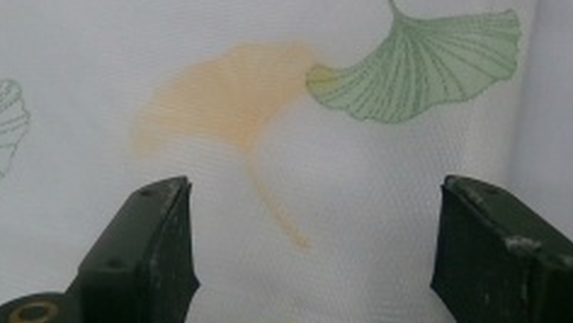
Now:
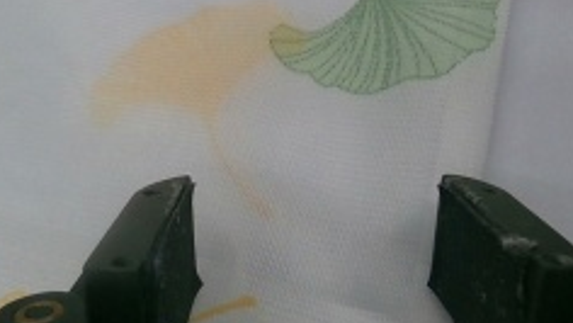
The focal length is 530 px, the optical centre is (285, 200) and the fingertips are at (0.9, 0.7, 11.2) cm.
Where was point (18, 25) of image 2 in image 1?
[57, 53]
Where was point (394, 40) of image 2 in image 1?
[423, 68]
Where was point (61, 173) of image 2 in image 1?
[104, 199]
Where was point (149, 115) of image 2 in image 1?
[187, 145]
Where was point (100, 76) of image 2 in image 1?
[139, 106]
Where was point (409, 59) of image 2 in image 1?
[437, 85]
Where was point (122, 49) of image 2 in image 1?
[160, 82]
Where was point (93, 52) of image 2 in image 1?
[132, 82]
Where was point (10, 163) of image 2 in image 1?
[54, 188]
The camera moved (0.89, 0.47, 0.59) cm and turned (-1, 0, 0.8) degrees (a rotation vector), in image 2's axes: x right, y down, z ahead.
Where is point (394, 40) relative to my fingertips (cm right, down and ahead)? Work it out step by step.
Same point in image 1: (423, 68)
Lens distortion: small
Corrected for the turn = (423, 68) rotated by (1, 0, -0.8) degrees = (422, 56)
Disparity in x = 422 - 394 = 28 px
Pixels from centre = 422 - 285 = 137 px
Depth = (focal length * move right - pixels from centre * move ahead) / disparity = (530 * 0.89 - 137 * 0.59) / 28 = (471.7 - 80.83) / 28 = 390.87 / 28 = 14.0 cm
Right of the camera = (x - centre x) * depth / focal length = (394 - 285) * 14.0 / 530 = 2.9 cm
Down from the camera = (y - centre y) * depth / focal length = (40 - 200) * 14.0 / 530 = -4.2 cm
Offset = (right, down, depth) - fingertips = (2.9, -4.2, 14.0) - (0.9, 0.7, 11.2) = (2.0, -4.9, 2.8) cm
Would closing now pinch that exact spot? no
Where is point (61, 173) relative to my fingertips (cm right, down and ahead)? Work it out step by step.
Same point in image 1: (104, 199)
Lens distortion: small
Corrected for the turn = (104, 199) rotated by (1, 0, -0.8) degrees = (104, 192)
Disparity in x = 104 - 61 = 43 px
Pixels from centre = 104 - 285 = -181 px
Depth = (focal length * move right - pixels from centre * move ahead) / disparity = (530 * 0.89 - (-181) * 0.59) / 43 = (471.7 - (-106.79)) / 43 = 578.49 / 43 = 13.5 cm
Right of the camera = (x - centre x) * depth / focal length = (61 - 285) * 13.5 / 530 = -5.7 cm
Down from the camera = (y - centre y) * depth / focal length = (173 - 200) * 13.5 / 530 = -0.7 cm
Offset = (right, down, depth) - fingertips = (-5.7, -0.7, 13.5) - (0.9, 0.7, 11.2) = (-6.6, -1.4, 2.3) cm
Would closing now pinch that exact spot? no
